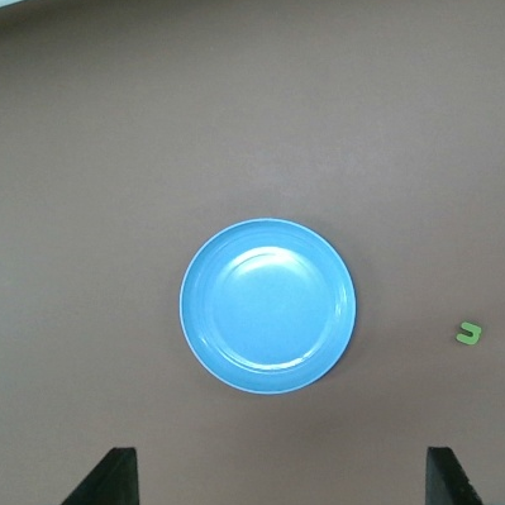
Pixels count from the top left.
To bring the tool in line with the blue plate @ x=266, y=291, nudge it left.
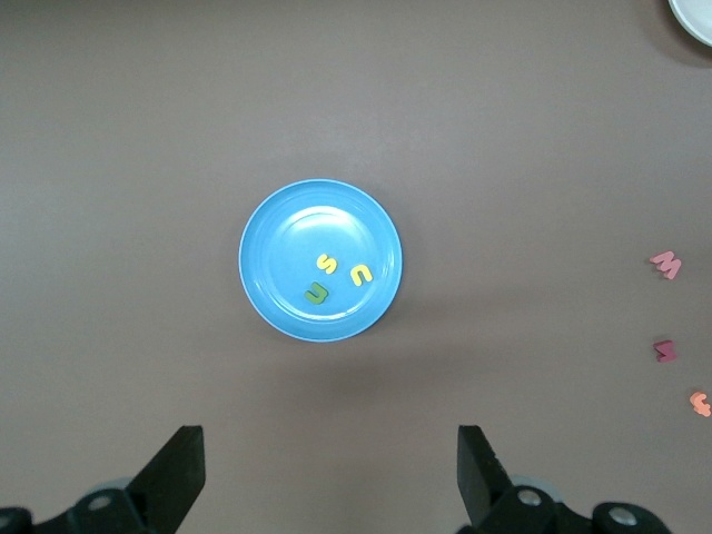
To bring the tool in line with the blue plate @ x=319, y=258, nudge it left.
